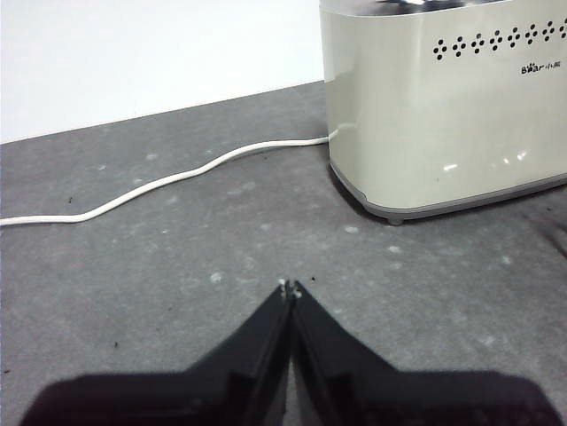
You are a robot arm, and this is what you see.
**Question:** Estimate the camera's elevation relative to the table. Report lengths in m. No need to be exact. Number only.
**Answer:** 0.21

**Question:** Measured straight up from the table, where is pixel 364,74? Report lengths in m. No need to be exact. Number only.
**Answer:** 0.13

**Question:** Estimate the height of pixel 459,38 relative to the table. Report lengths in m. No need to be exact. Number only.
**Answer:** 0.15

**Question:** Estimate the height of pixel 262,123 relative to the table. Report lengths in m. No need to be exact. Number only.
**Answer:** 0.00

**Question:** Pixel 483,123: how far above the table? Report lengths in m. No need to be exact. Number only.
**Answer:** 0.09

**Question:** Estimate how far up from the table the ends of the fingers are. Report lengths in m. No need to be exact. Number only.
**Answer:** 0.12

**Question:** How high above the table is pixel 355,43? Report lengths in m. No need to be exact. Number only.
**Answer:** 0.15

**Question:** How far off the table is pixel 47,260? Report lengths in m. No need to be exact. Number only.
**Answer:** 0.00

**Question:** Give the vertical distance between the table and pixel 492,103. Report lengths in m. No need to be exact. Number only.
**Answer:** 0.10

